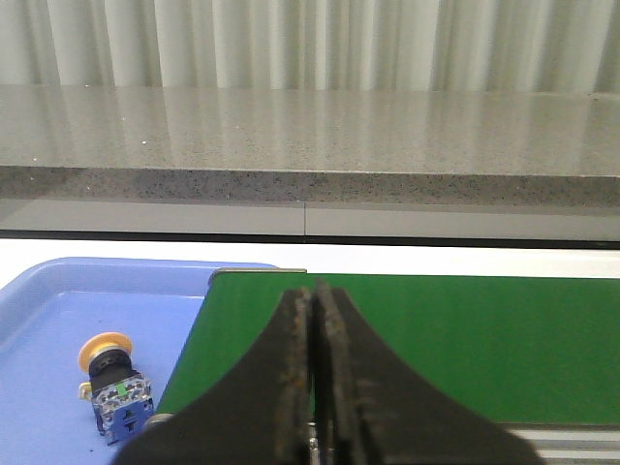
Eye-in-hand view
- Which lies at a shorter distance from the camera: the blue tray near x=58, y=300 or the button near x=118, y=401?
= button
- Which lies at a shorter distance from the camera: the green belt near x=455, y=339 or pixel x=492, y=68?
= green belt near x=455, y=339
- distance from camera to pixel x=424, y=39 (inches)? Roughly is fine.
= 40
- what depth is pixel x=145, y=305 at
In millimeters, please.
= 461
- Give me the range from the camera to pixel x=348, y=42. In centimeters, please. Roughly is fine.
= 106
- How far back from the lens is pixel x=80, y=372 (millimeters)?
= 377
